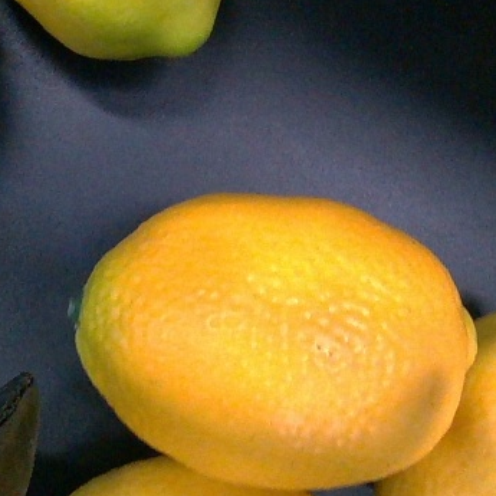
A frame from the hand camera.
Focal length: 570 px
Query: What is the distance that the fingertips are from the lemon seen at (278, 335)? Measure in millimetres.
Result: Approx. 11 millimetres
